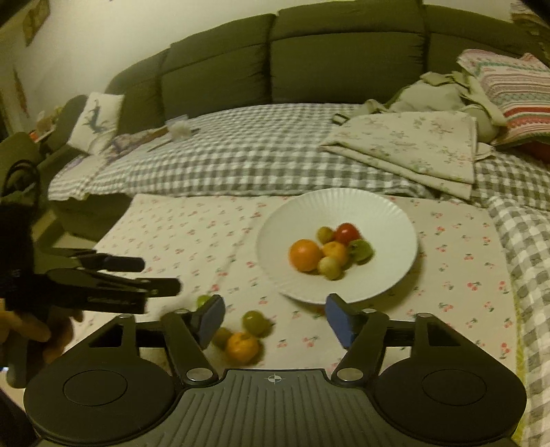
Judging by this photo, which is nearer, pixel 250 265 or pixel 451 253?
pixel 451 253

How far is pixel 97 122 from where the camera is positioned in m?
1.060

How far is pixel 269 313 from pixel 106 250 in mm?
416

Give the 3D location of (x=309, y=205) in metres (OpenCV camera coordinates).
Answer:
(0.051, -0.050, 0.392)

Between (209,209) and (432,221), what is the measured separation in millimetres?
406

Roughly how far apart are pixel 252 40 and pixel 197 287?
96.9 cm

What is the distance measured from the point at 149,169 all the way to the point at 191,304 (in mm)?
447

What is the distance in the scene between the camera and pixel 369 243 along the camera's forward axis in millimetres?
310

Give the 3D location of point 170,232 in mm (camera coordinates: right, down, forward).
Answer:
(-207, -11, 474)

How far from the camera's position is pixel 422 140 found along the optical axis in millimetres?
438

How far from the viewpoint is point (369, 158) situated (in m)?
0.421

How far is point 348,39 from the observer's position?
0.651m

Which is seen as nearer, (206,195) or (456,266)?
(456,266)

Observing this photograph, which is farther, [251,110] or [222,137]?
[251,110]

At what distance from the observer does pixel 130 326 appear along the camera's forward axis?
0.074m

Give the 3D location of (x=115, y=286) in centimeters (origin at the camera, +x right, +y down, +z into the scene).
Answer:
(-12.8, 3.9, 17.3)

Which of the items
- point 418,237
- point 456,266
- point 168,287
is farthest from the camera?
point 418,237

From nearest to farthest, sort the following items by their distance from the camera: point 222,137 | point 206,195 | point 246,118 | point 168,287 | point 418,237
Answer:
1. point 168,287
2. point 418,237
3. point 206,195
4. point 222,137
5. point 246,118

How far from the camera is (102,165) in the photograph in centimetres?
87.8

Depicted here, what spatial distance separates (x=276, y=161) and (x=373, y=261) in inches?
11.20

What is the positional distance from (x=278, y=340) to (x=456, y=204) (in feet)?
1.100

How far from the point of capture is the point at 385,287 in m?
0.248

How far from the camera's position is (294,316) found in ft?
0.950
